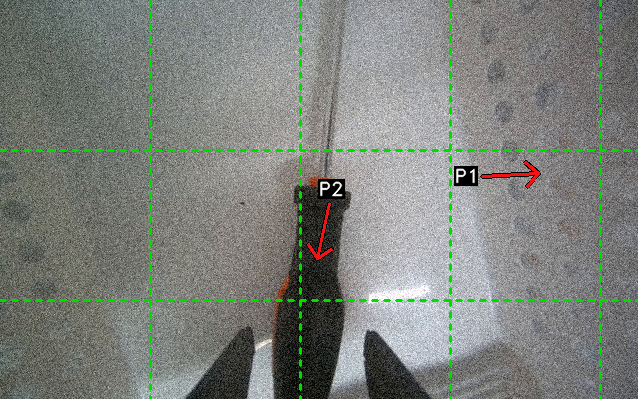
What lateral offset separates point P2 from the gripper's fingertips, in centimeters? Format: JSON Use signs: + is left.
{"left_cm": -0.3}
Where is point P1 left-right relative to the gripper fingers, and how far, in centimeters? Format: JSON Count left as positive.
{"left_cm": -8.5}
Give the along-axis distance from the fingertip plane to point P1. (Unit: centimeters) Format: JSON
{"answer_cm": 1.6}
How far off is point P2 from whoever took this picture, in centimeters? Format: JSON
{"answer_cm": 9.2}
